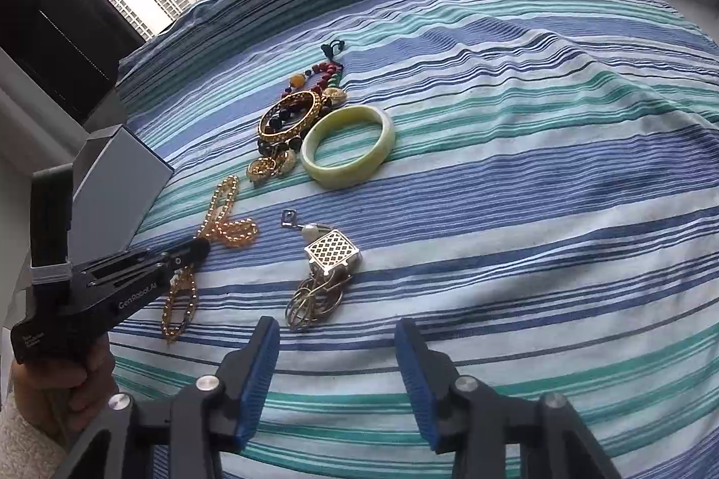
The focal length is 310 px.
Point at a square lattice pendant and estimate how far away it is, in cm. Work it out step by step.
Position in the image: (329, 253)
Edge pixels: (314, 264), (350, 241)
Size in pixels = sqrt((350 - 314)**2 + (264 - 241)**2) = 43 px
True size ~ 2.5 cm
Depth = focal length * true size / size in pixels = 310 * 2.5 / 43 = 18.0 cm
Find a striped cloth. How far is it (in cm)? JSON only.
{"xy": [550, 214], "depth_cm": 14.3}
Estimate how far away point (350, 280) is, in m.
0.18
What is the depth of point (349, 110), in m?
0.24
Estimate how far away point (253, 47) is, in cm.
48.1
